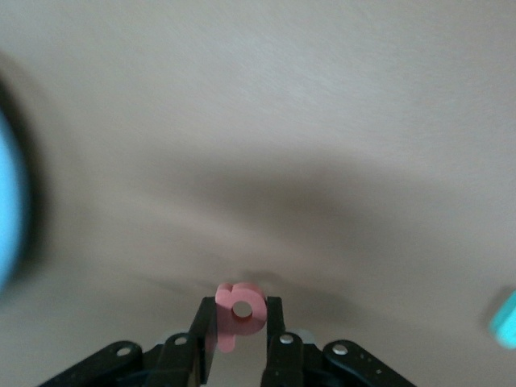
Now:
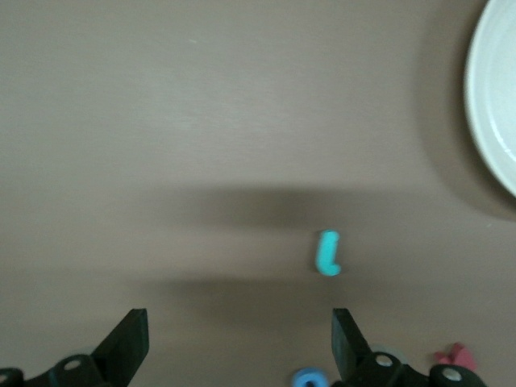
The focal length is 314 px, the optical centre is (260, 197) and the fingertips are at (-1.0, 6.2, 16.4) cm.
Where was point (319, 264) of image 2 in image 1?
[502, 331]
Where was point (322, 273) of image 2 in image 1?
[499, 342]
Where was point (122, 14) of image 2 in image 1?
out of view
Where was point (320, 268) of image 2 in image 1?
[502, 336]
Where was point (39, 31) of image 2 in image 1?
out of view
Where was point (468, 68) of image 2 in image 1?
out of view
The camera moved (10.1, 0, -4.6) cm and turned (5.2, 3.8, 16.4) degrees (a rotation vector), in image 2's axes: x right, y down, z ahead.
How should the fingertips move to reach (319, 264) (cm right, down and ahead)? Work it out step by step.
Same point in image 1: (502, 331)
Lens distortion: small
With the camera's turn undone = (502, 331) rotated by (-5.2, -3.8, -16.4) degrees = (508, 287)
Parallax in x = 508 - 319 = 189 px
Pixels from centre = 508 - 260 = 248 px
Depth = (focal length * move right - pixels from centre * move ahead) / parallax = (314 * 10.1 - 248 * (-4.6)) / 189 = (3171.4 - (-1140.8)) / 189 = 4312.2 / 189 = 22.8 cm
Right of the camera = (x - centre x) * depth / focal length = (319 - 260) * 22.8 / 314 = 4.3 cm
Down from the camera = (y - centre y) * depth / focal length = (264 - 197) * 22.8 / 314 = 4.9 cm
Offset = (right, down, depth) - fingertips = (4.3, 4.9, 22.8) - (-1.0, 6.2, 16.4) = (5.3, -1.3, 6.4) cm
Would closing now pinch that exact spot? no
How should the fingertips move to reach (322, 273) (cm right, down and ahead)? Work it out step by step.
Same point in image 1: (499, 342)
Lens distortion: small
With the camera's turn undone = (499, 342) rotated by (-5.2, -3.8, -16.4) degrees = (510, 298)
Parallax in x = 510 - 322 = 188 px
Pixels from centre = 510 - 260 = 250 px
Depth = (focal length * move right - pixels from centre * move ahead) / parallax = (314 * 10.1 - 250 * (-4.6)) / 188 = (3171.4 - (-1150)) / 188 = 4321.4 / 188 = 23.0 cm
Right of the camera = (x - centre x) * depth / focal length = (322 - 260) * 23.0 / 314 = 4.5 cm
Down from the camera = (y - centre y) * depth / focal length = (273 - 197) * 23.0 / 314 = 5.6 cm
Offset = (right, down, depth) - fingertips = (4.5, 5.6, 23.0) - (-1.0, 6.2, 16.4) = (5.5, -0.6, 6.6) cm
Would closing now pinch that exact spot? no
